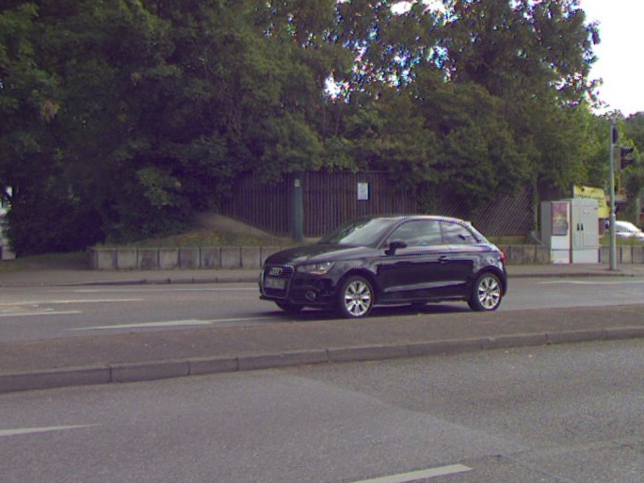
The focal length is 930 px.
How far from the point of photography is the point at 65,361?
7476 millimetres

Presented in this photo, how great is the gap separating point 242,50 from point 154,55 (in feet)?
7.22

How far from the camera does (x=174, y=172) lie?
24.0 metres

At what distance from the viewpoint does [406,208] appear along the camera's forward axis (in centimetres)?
2577

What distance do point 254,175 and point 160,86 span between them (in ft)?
11.1

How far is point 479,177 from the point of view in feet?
85.7

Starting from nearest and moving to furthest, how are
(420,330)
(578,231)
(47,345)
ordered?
(47,345) < (420,330) < (578,231)

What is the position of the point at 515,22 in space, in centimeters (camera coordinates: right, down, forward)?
(593, -653, 2911)

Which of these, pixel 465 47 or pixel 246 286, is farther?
pixel 465 47

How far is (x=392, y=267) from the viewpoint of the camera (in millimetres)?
13017

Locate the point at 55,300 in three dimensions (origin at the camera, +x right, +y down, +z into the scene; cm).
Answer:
(-388, 82, 1320)

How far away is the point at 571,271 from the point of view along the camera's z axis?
2222 cm

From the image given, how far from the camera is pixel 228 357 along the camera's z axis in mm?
8364

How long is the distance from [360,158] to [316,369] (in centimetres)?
1748

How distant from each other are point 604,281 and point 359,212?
753 centimetres

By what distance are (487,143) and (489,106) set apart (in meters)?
1.57

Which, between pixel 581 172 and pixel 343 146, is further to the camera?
pixel 581 172

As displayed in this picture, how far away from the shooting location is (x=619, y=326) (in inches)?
454

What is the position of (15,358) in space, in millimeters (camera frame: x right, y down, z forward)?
(-2522, 923, 7458)

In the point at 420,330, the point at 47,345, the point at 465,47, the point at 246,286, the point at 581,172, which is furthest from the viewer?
the point at 581,172

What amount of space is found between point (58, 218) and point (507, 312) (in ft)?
124

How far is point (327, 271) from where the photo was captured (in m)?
13.1

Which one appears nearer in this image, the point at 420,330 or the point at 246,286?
the point at 420,330
